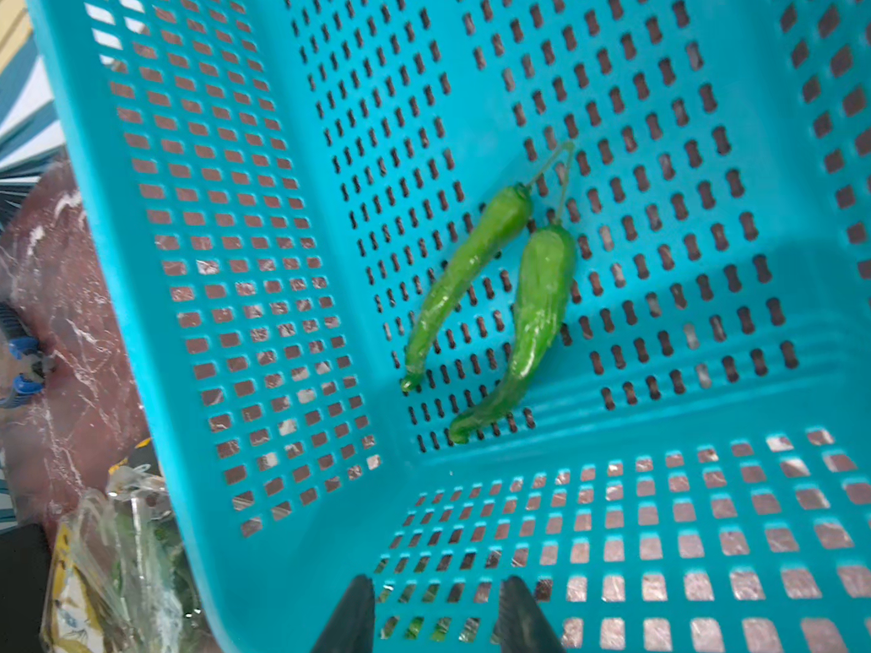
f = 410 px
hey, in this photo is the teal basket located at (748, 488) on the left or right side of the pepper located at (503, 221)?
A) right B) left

A)

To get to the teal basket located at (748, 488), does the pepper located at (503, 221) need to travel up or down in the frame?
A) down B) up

A)

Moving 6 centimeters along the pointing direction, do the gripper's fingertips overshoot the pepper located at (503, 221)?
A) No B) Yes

A)

